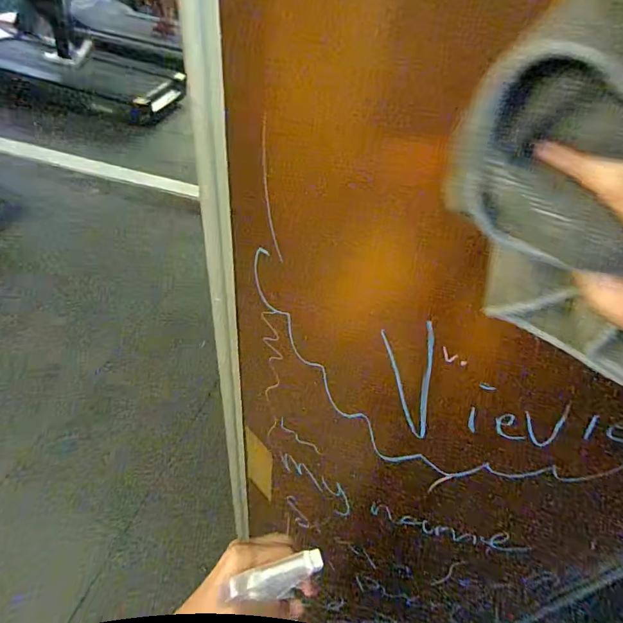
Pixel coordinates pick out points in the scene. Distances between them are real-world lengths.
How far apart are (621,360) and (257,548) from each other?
0.320 metres

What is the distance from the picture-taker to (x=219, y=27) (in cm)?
29.9

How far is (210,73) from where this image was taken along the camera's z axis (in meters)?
0.326

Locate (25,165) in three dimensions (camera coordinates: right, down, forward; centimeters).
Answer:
(-26.5, -13.5, 40.7)

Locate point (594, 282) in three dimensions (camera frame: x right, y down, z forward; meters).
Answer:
(0.132, -0.013, 0.204)

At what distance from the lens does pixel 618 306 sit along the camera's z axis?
0.199 m

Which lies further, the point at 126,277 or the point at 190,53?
the point at 126,277

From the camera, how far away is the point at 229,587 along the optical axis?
367 millimetres

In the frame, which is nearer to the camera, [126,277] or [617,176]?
[617,176]

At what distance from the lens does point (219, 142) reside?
0.358 m

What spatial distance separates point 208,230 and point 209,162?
7.6 cm

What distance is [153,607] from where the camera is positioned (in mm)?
500

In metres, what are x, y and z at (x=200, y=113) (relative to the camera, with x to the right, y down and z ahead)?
(-0.091, -0.161, 0.357)

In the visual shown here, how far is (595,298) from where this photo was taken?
0.206 metres

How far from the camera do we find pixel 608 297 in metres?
0.201

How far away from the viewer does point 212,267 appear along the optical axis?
47.0 cm

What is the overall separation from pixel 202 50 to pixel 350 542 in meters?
0.515

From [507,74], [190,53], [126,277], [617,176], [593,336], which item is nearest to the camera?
[507,74]

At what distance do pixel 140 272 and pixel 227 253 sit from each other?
15.2 centimetres

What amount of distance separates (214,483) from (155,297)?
0.263 m

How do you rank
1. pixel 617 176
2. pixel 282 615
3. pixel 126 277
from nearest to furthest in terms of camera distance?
1. pixel 617 176
2. pixel 282 615
3. pixel 126 277

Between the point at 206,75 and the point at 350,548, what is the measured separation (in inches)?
19.88
